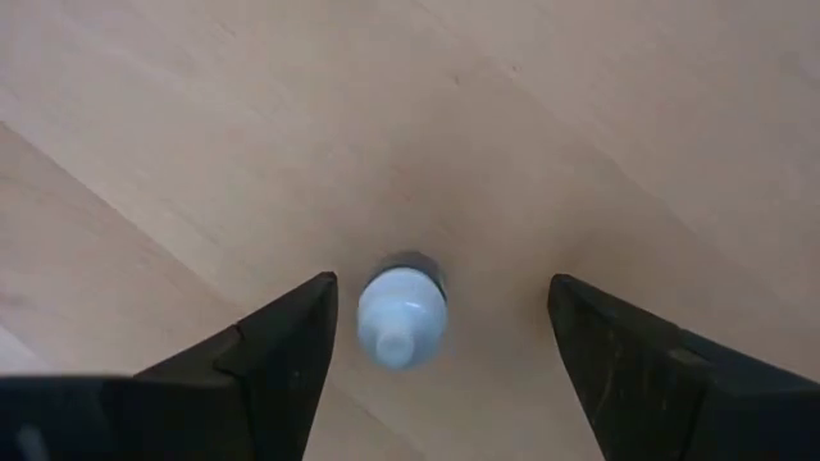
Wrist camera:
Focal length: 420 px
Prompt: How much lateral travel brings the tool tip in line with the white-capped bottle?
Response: Around 1.2 centimetres left.

